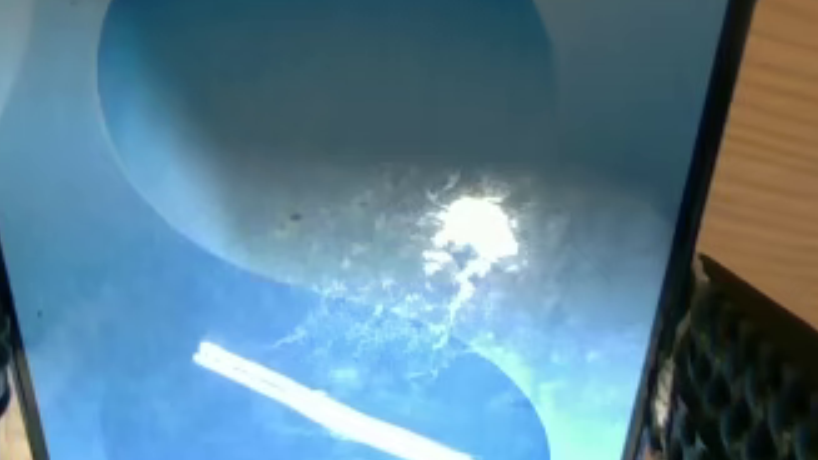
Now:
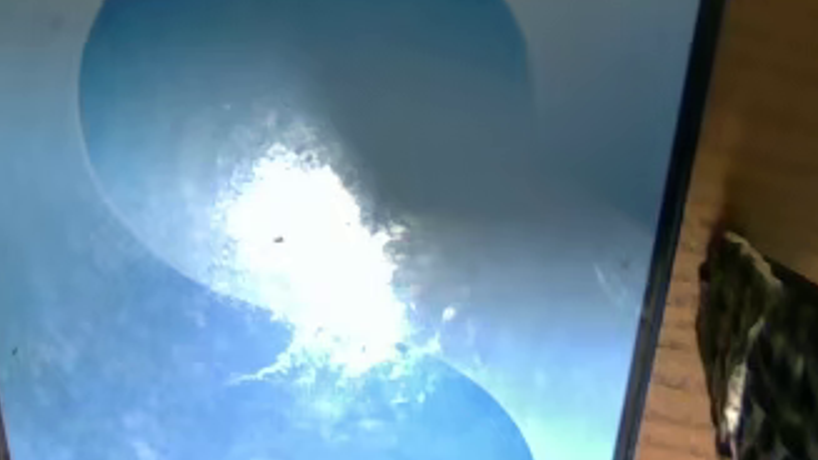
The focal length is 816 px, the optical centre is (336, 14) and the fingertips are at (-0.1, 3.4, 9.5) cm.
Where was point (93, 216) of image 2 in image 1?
[116, 190]
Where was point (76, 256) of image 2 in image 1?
[99, 228]
